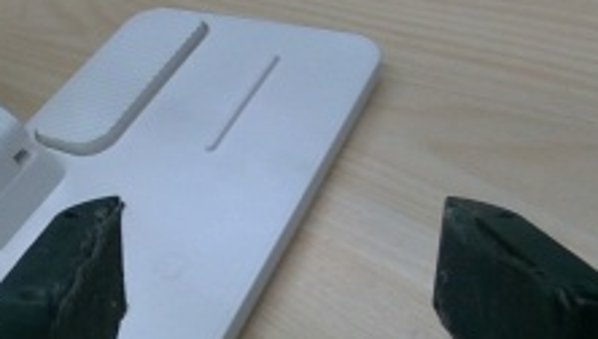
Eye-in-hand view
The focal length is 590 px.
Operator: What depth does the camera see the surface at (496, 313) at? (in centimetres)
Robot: The depth is 8.3 cm.
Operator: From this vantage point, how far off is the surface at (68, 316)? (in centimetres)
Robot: Somewhere near 6.9 cm.
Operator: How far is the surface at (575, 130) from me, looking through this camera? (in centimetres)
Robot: Depth: 20.6 cm.
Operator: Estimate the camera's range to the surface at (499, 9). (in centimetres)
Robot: 26.2 cm, roughly.
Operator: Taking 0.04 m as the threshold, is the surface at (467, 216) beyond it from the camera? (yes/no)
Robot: yes
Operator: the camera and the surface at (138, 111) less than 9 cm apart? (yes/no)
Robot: no
